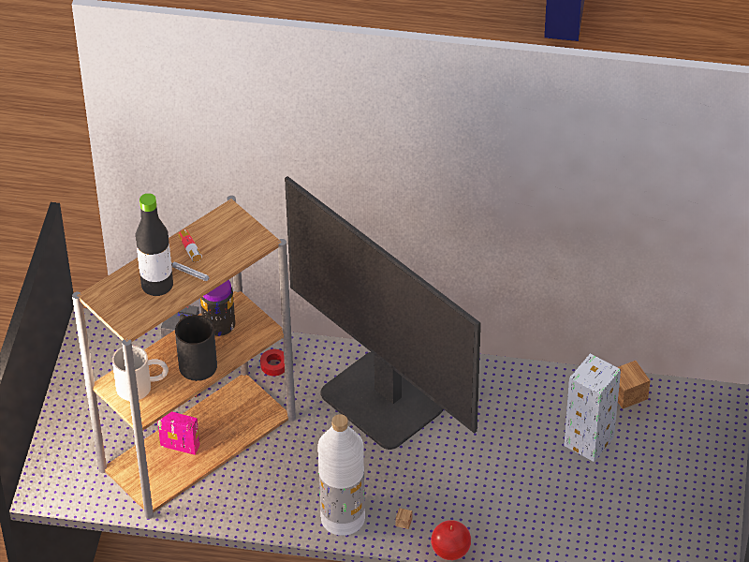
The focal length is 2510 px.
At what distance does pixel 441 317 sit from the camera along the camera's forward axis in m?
4.804

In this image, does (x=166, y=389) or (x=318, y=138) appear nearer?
(x=166, y=389)

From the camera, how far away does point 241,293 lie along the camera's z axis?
503.3 centimetres

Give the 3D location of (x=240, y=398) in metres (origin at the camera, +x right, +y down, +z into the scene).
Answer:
(-0.278, 0.243, 5.193)

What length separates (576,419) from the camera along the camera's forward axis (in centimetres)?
502.7

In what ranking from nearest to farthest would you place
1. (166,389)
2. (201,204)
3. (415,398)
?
(166,389) < (415,398) < (201,204)

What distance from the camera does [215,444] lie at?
5.115 m

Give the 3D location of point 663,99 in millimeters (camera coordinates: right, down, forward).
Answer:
(585, -367, 5083)

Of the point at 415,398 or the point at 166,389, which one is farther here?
the point at 415,398

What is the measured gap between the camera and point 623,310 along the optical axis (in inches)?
219.71

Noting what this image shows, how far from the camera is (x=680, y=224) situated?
5.346 metres

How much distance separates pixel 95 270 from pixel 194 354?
1.694m

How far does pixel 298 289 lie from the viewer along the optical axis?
17.046ft

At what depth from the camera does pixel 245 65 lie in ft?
17.047

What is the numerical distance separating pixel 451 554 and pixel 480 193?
0.870 meters

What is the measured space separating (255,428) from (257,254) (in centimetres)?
52.8

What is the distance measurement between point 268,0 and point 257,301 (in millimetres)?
1625
